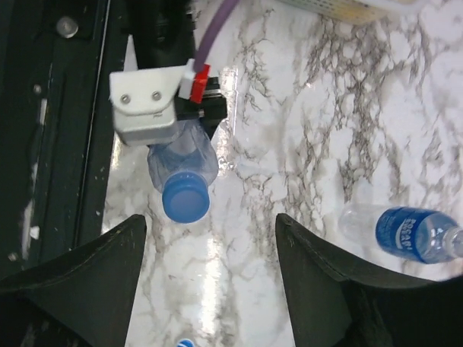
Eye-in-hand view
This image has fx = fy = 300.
Query: Sorting the image centre and the bottle at (421,235) by x descending, which comes first, the centre or the object?
Result: the object
Query: If the arm on the image's left takes whichever of the two is further left, which does it take, the bottle at (421,235) or the blue cap at (185,195)?
Result: the blue cap
